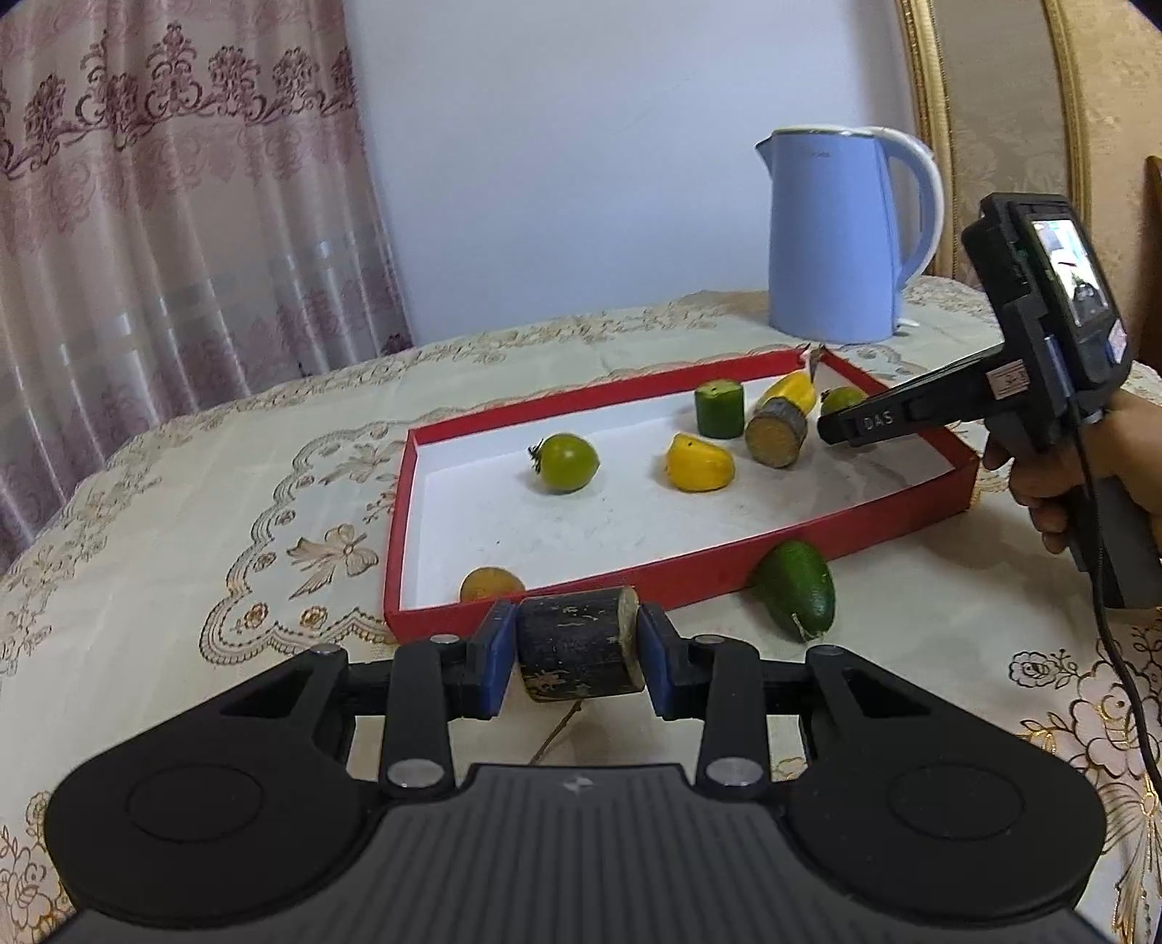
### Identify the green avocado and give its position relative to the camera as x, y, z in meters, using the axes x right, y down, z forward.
(0.090, 0.043, 0.207)

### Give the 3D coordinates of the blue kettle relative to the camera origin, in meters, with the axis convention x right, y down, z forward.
(0.260, -0.250, 0.459)

